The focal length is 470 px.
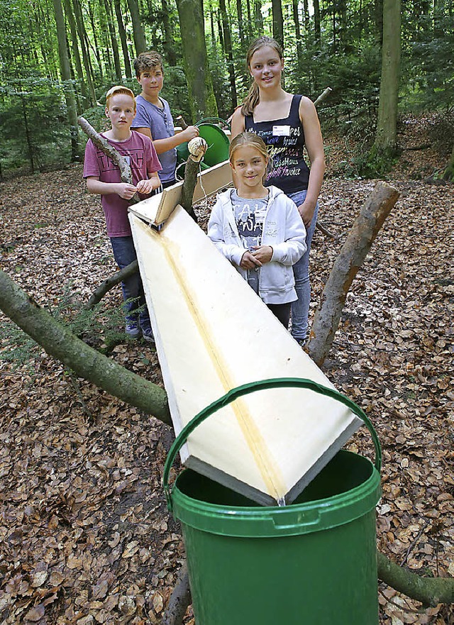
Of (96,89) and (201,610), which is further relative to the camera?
(96,89)

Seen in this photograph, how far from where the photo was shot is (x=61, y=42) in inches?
530

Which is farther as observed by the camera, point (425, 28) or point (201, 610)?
point (425, 28)

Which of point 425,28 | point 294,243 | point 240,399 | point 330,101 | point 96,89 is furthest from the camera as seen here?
point 96,89

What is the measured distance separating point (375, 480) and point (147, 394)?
71 centimetres

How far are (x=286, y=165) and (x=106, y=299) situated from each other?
2.96 meters

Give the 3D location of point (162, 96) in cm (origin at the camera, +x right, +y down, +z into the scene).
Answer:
(-158, -531, 1155)

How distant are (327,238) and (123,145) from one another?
131 inches

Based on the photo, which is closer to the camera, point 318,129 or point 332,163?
point 318,129

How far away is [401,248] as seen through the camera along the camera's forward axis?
5.75 m

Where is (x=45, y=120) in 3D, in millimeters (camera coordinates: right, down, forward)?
(-4904, -5182, 12688)

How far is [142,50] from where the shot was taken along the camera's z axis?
42.3ft

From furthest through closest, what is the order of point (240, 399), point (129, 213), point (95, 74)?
point (95, 74), point (129, 213), point (240, 399)

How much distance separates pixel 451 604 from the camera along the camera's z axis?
6.82 ft

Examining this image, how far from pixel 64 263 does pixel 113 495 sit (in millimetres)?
4458

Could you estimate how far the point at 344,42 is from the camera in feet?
41.7

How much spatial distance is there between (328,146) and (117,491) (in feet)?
34.9

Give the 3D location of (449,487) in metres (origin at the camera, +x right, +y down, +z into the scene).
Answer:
(1.27, 0.99, 2.67)

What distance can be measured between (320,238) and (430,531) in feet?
14.0

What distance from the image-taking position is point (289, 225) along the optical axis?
2512 millimetres

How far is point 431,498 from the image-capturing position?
2.62 meters

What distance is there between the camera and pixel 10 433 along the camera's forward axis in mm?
3553

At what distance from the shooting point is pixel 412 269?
205 inches
